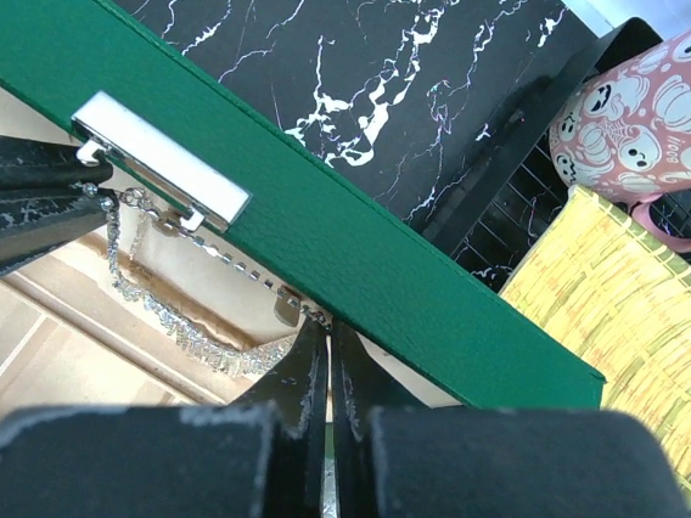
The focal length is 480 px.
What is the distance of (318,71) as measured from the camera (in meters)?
0.32

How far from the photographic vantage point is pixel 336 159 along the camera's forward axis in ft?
1.06

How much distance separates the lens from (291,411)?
78 mm

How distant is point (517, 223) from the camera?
0.36 m

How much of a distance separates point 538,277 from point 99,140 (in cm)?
27.2

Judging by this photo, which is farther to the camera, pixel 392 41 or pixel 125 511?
pixel 392 41

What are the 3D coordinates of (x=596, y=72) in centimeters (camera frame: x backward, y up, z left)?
(-33.7, 13.1, -17.6)

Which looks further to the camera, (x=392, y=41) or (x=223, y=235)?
(x=392, y=41)

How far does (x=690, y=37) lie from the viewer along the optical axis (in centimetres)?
24.5

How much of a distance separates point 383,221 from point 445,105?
26.1cm

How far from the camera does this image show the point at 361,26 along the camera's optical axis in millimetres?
332

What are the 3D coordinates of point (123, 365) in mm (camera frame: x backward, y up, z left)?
(-278, -63, 132)

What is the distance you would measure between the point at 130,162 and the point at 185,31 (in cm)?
25.4

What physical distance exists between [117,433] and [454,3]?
1.278 ft

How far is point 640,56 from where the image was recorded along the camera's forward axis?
0.28 metres

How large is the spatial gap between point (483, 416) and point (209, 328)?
18.3 cm

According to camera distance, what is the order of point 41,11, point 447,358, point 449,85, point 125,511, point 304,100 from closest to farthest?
point 125,511, point 41,11, point 447,358, point 304,100, point 449,85

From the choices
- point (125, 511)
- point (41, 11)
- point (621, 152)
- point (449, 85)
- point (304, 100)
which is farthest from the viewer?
point (449, 85)

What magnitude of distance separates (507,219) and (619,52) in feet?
0.43

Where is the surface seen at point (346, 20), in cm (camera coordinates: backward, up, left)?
(-32.9, 16.5, 0.0)

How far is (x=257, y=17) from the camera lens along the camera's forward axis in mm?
313

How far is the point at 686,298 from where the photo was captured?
1.082ft

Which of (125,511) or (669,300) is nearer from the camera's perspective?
(125,511)
